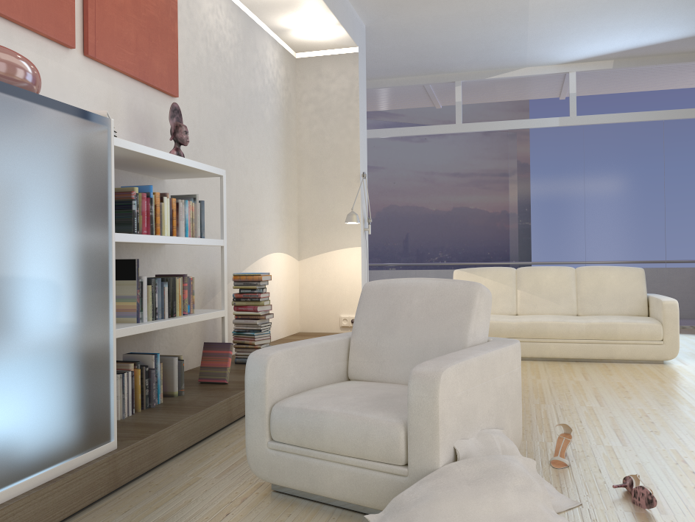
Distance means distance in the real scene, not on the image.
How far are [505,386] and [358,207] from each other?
4.44 m

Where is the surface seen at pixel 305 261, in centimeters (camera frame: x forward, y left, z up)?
(716, 46, 0)

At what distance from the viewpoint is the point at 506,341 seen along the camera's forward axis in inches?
114

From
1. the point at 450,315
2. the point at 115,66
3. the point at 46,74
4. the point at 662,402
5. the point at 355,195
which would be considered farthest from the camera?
the point at 355,195

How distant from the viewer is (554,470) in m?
2.93

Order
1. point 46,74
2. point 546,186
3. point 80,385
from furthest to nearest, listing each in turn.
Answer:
point 546,186 → point 46,74 → point 80,385

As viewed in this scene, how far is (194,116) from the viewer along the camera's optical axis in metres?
4.89

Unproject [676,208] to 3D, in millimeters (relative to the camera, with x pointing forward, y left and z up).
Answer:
(8603, -4329, 692)

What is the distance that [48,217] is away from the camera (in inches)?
93.5

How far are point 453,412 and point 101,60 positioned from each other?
2.83 meters

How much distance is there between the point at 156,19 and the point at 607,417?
3.80 meters

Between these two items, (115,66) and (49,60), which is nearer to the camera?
(49,60)

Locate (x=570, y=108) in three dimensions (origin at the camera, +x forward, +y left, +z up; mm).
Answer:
(8901, -3045, 2072)

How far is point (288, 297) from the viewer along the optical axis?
684 cm

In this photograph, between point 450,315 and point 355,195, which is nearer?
point 450,315

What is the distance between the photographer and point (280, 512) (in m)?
2.47

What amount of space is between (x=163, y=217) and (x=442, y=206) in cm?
1182

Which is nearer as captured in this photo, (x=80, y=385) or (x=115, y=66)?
(x=80, y=385)

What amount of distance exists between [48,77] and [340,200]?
3992 millimetres

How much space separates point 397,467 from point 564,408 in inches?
84.2

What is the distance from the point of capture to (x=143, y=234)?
3.50 meters

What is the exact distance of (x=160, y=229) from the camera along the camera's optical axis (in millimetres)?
3688

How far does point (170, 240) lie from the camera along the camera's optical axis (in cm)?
364
